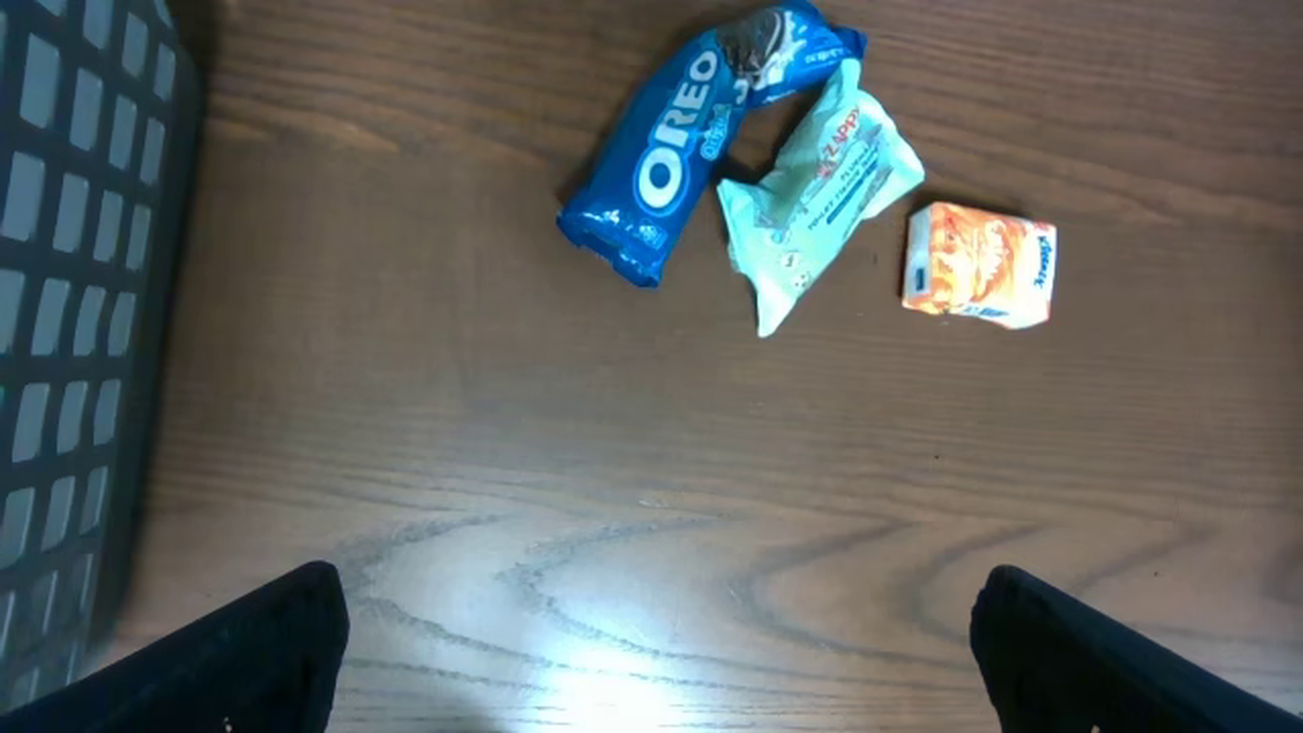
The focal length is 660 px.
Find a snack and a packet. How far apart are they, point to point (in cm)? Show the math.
Snack: pixel (980, 257), depth ≈ 34.5 cm
Packet: pixel (770, 53), depth ≈ 31.7 cm
Difference across the image ≈ 14.8 cm
Depth difference = 34.5 − 31.7 = 2.8 cm
Distance = √(difference across the image² + depth difference²) = √(14.8² + 2.8²) = 15.1 cm
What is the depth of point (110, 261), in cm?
25.4
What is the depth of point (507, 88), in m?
0.342
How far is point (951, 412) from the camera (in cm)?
37.6
